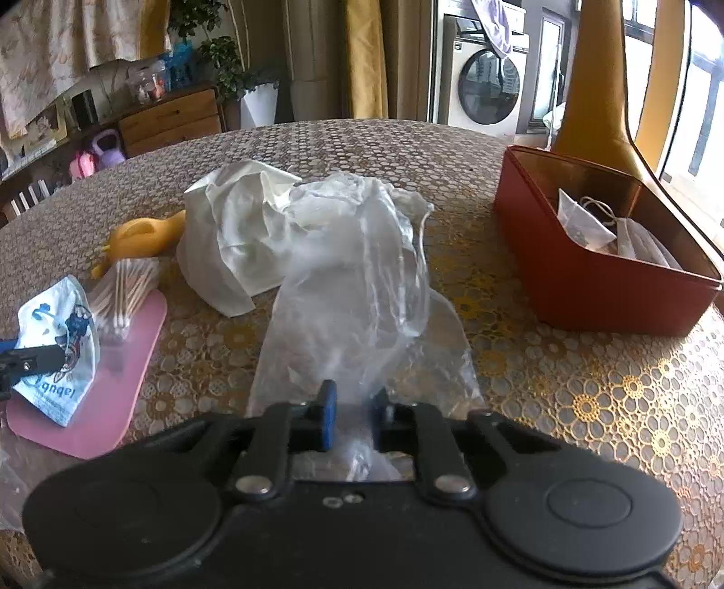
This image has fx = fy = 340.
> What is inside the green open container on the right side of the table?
The open container on the right is red rather than green, and it holds small whitish packets or bags.
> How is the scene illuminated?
By daylight from the windows.
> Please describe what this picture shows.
A black gripper reaches over a patterned tabletop holding crumpled plastic and white material, a red open container, a pink board and several small items, with a room in the background.
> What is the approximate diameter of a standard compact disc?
About 12 centimetres.
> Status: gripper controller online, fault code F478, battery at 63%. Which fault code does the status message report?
F478
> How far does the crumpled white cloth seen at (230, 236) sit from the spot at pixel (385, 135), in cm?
35.8
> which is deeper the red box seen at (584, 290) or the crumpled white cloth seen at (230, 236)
crumpled white cloth
